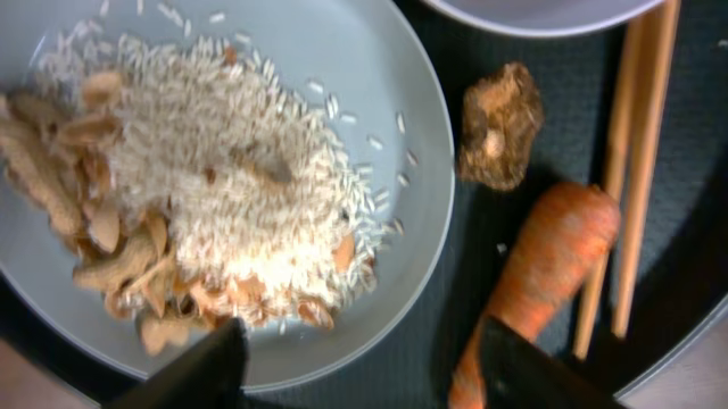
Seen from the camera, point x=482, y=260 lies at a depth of 17.0 centimetres.
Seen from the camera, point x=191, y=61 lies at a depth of 14.3 centimetres.
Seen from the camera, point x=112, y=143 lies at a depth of 14.1 centimetres.
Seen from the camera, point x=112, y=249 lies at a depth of 14.1 centimetres.
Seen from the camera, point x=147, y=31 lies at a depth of 14.0 centimetres.
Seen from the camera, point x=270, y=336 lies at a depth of 17.5 centimetres.
